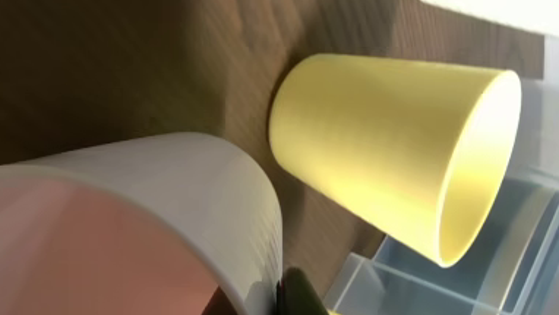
Tell me how wide the yellow cup at (392, 129) is. (Unit: m) No need to be exact. Return JSON.
Answer: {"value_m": 0.06}
wondering how long the yellow cup at (392, 129) is
(Unit: m) No need to be exact. Return JSON.
Answer: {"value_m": 0.10}
